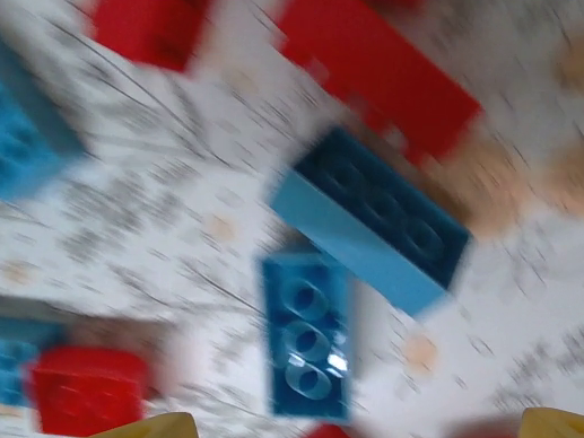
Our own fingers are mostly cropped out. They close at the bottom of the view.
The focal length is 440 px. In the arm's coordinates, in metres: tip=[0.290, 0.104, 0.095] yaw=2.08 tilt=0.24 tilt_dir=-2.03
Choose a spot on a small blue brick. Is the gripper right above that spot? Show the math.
Small blue brick: at (307, 336)
Going straight down, the gripper lands at: (384, 303)
Offset right in the image ≈ -0.026 m
Offset up in the image ≈ -0.007 m
Image right, in the arm's axes = (cos(yaw), sin(yaw)) = (cos(2.08), sin(2.08)) = (-0.487, 0.873)
Image up, in the arm's axes = (-sin(yaw), cos(yaw)) = (-0.873, -0.487)
Move = offset right × image right + offset up × image up = -0.026 × (-0.487, 0.873) + (-0.007) × (-0.873, -0.487) = (0.019, -0.019) m
New position = tip + move = (0.290, 0.104) + (0.019, -0.019) = (0.309, 0.085) m
Length of the move = √(0.019² + (-0.019)²) = 0.027 m
Lined up (within 0.02 m)? 0.027 ≥ 0.02, so no
